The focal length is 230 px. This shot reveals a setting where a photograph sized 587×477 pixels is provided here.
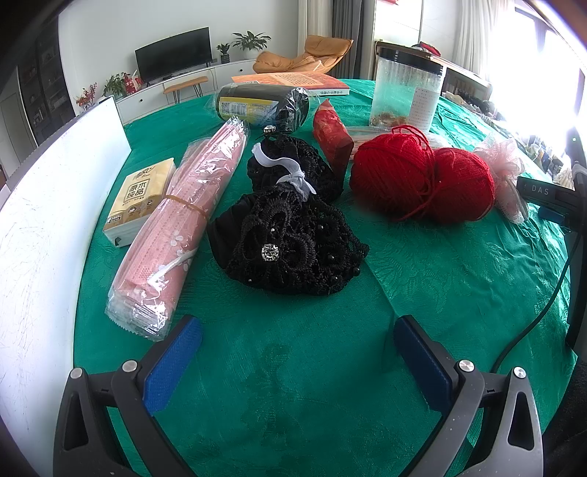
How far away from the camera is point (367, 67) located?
1748mm

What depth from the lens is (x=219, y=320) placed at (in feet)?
0.370

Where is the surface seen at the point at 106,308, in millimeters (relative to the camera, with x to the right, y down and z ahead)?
(-108, 32, 92)

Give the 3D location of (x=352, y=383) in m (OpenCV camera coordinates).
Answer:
(0.027, 0.064, 0.094)

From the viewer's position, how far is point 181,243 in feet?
0.391

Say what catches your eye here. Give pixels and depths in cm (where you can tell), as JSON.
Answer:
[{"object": "pink mesh bath pouf", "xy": [505, 172]}, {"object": "green tablecloth", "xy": [458, 271], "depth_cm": 13.1}, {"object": "tissue pack", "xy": [141, 198], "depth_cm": 13.8}, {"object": "white board", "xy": [40, 235]}, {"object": "cable", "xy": [546, 310]}, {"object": "long pink plastic-wrapped pack", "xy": [183, 217], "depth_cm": 12.6}]

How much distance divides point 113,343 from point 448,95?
4.064 feet

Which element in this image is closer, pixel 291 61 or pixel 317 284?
pixel 317 284

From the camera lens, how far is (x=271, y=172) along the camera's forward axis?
12.6 centimetres

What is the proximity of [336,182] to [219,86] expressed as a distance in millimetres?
2710

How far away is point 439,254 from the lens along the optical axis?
139mm

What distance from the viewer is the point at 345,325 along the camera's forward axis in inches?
4.42

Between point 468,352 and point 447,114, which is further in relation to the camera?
point 447,114

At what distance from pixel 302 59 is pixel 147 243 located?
77.38 inches

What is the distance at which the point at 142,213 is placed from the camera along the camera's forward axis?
130 millimetres

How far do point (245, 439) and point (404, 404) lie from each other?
79mm

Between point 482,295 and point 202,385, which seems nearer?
point 202,385

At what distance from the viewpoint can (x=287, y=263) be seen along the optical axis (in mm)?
103
